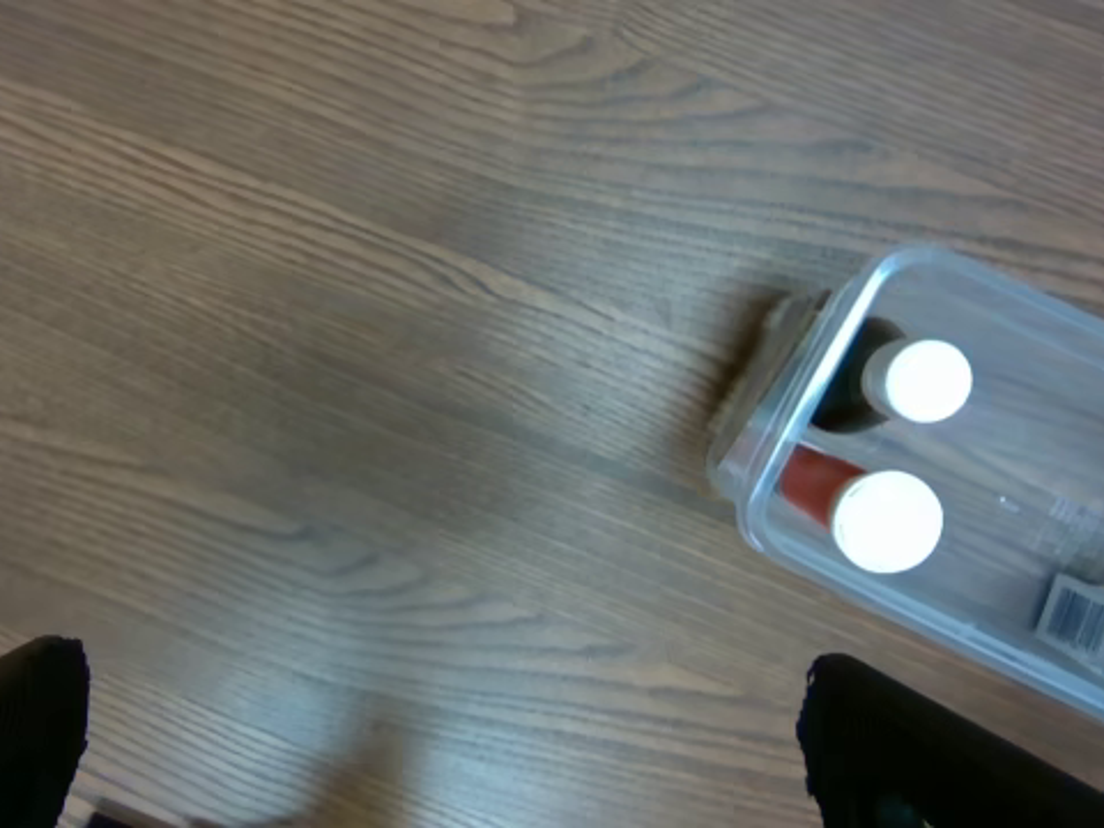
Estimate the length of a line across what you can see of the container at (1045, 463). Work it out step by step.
Physical size ~ 17.6 cm
Edges: (922, 631), (1074, 309)
Apparent size = sqrt((1074 - 922)**2 + (631 - 309)**2) = 356 px
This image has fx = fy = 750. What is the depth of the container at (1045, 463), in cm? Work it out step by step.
Depth = focal length * physical size / apparent size = 750 * 17.6 / 356 = 37.1 cm
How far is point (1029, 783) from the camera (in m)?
0.062
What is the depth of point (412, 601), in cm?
40.2
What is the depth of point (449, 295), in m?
0.383
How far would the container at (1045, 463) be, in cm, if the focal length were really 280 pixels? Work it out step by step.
Depth = focal length * physical size / apparent size = 280 * 17.6 / 356 = 13.8 cm
